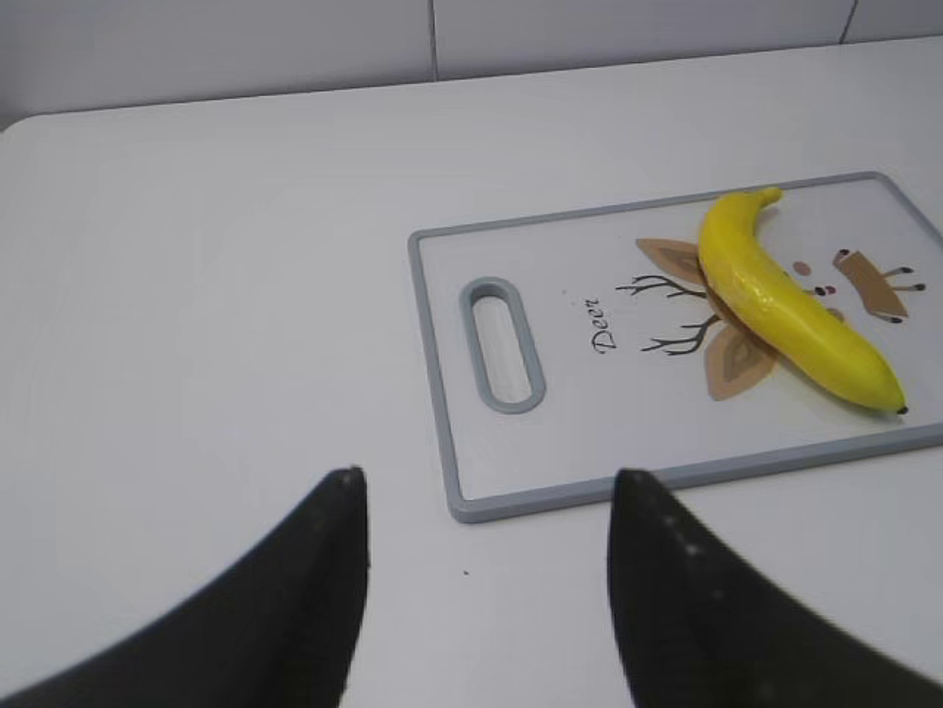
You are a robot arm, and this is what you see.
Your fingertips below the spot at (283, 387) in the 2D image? Yes.
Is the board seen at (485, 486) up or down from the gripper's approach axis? Down.
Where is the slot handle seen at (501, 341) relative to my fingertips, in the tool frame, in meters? 0.012 meters right, 0.095 meters down, 0.325 meters forward.
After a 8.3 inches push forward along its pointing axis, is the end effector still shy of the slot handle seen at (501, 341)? Yes.
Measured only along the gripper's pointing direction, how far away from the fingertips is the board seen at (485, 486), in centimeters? Approx. 23.2 centimeters.
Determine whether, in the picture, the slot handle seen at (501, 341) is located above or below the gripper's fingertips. Above.
